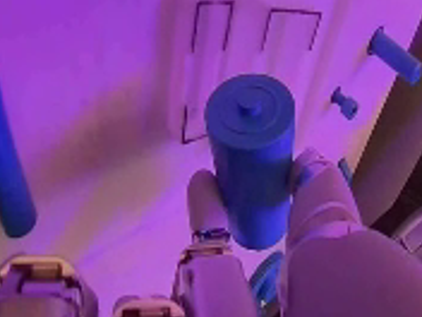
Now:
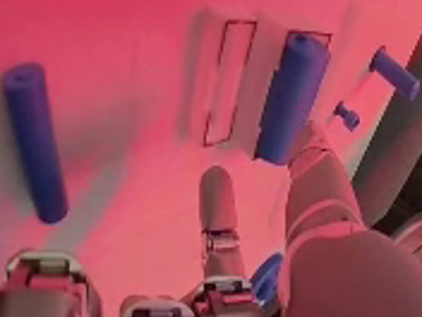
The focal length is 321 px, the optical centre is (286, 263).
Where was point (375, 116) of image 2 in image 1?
[376, 104]
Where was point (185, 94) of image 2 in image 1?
[160, 88]
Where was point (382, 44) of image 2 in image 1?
[380, 24]
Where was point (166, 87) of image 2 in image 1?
[137, 81]
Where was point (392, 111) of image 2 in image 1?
[394, 98]
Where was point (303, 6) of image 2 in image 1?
out of view
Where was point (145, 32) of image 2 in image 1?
[107, 23]
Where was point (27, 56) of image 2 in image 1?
out of view
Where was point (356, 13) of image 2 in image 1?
out of view
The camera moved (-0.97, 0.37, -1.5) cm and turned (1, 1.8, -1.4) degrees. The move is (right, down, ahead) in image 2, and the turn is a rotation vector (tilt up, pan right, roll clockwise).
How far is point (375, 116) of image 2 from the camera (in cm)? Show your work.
Same point in image 1: (376, 104)
Lens distortion: too large to triangulate
Estimated depth ~ 34.6 cm
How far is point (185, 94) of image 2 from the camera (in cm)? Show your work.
Same point in image 1: (160, 88)
Lens distortion: too large to triangulate
Estimated depth ~ 14.2 cm
